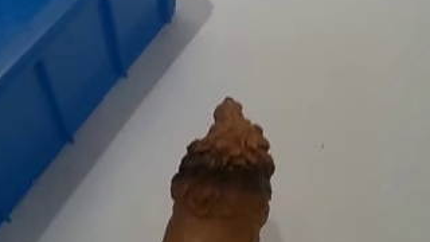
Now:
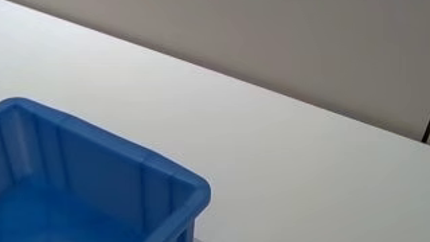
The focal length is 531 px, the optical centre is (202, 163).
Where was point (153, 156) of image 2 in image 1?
out of view
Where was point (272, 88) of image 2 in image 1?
out of view
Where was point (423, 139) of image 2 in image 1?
out of view
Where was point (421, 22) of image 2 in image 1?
out of view
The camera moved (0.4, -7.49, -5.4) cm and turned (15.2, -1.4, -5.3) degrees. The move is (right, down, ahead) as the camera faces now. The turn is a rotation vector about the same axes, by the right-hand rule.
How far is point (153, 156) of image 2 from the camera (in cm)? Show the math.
Same point in image 1: out of view, so can't triangulate
Depth by eye ≈ 34.5 cm
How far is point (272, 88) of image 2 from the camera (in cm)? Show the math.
Same point in image 1: out of view, so can't triangulate
Depth by eye ≈ 54.7 cm
